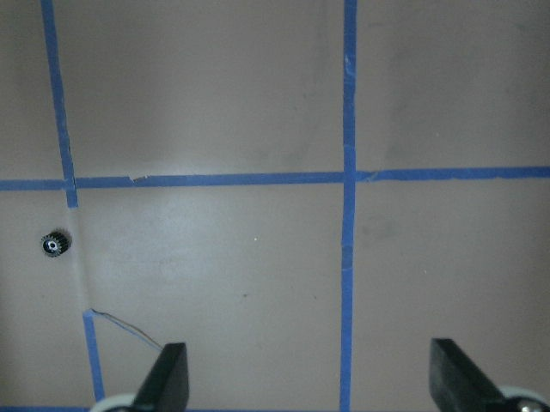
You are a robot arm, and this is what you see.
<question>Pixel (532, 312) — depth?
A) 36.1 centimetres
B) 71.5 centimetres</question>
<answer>A</answer>
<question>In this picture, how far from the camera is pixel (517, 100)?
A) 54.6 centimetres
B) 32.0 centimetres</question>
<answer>B</answer>
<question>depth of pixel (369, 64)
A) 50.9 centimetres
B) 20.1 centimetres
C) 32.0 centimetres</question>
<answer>C</answer>
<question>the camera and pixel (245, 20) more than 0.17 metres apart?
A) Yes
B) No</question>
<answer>A</answer>
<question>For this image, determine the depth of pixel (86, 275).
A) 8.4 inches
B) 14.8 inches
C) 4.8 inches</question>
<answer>B</answer>
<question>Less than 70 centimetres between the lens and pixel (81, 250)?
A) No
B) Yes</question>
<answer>B</answer>
